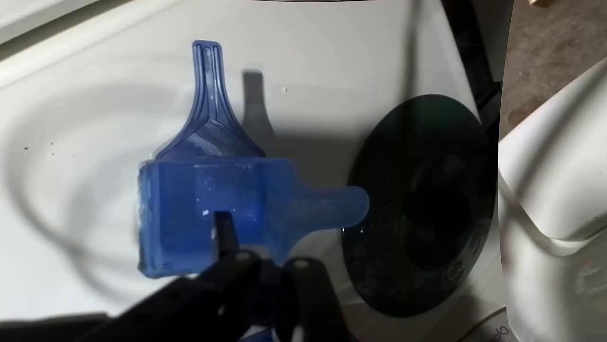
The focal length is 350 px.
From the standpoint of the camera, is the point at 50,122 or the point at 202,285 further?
the point at 50,122

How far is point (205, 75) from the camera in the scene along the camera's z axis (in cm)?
24.9

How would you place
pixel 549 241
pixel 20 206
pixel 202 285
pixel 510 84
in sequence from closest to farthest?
pixel 202 285
pixel 20 206
pixel 510 84
pixel 549 241

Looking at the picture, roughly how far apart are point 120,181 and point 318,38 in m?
0.178

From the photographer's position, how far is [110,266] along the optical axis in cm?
25.2

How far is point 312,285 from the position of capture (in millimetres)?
92

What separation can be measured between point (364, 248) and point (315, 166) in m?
0.081

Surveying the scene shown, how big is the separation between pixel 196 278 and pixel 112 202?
17.6 cm

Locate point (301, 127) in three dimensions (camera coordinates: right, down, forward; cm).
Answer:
(-0.3, -3.5, 26.1)

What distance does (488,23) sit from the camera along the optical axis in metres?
0.278

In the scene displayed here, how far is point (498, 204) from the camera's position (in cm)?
30.7

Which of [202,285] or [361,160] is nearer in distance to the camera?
[202,285]

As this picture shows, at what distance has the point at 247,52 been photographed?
25.5cm

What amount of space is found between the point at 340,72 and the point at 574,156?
22.8 centimetres

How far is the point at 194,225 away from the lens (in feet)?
0.588

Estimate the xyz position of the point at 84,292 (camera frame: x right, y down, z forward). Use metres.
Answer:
(-0.161, 0.086, 0.253)

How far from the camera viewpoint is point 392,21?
26.4 centimetres

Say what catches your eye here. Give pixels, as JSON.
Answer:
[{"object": "top measuring cup", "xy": [213, 204]}]
